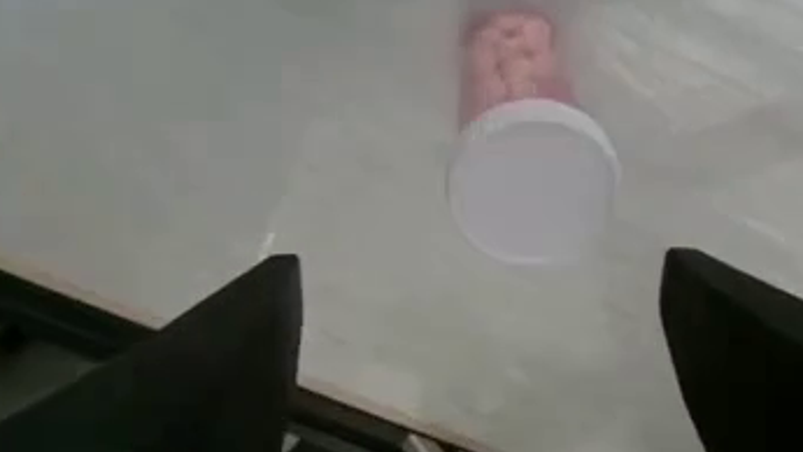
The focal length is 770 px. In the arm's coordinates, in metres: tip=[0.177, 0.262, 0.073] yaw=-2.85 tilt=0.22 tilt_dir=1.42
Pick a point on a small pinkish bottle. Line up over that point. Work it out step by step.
Small pinkish bottle: at (517, 124)
Where the gripper would land: (501, 228)
Gap right in the picture ≈ 0.001 m
Gap up in the picture ≈ 0.016 m
Picture right, in the arm's axes = (cos(yaw), sin(yaw)) = (cos(-2.85), sin(-2.85)) = (-0.958, -0.287)
Picture up, in the arm's axes = (-sin(yaw), cos(yaw)) = (0.287, -0.958)
Move = gap right × picture right + gap up × picture up = 0.001 × (-0.958, -0.287) + 0.016 × (0.287, -0.958) = (0.004, -0.016) m
Target = tip + move = (0.177, 0.262) + (0.004, -0.016) = (0.181, 0.246) m
Distance to move = √(0.004² + (-0.016)²) = 0.016 m
Already lined up (within 0.02 m)? 0.016 < 0.02, so yes
